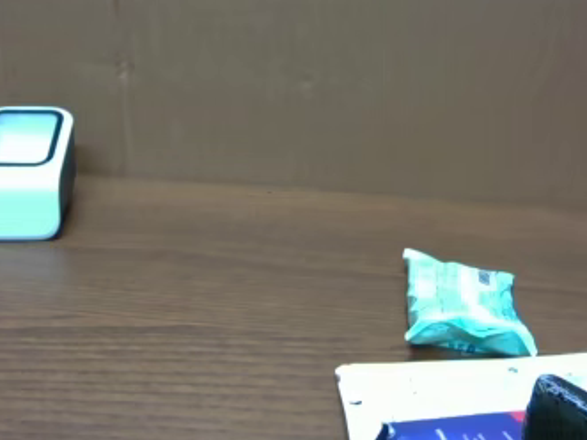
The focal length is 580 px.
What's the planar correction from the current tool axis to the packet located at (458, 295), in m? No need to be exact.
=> Right 0.15 m, down 0.17 m.
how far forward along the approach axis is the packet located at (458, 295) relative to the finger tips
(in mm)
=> 280 mm.
